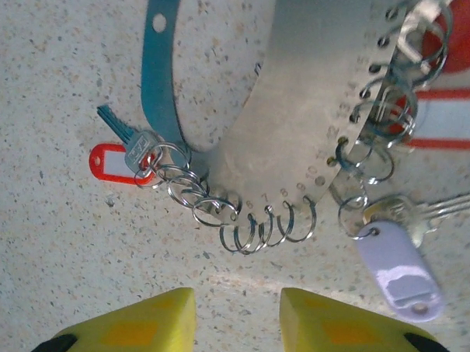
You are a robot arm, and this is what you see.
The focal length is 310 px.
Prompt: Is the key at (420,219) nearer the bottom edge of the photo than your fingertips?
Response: No.

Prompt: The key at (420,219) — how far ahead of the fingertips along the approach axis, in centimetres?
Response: The axial distance from the jaws to the key at (420,219) is 4 cm.

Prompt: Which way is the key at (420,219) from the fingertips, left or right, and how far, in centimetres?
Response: Seen from the wrist camera, the key at (420,219) is offset from the fingertips by 8 cm to the right.

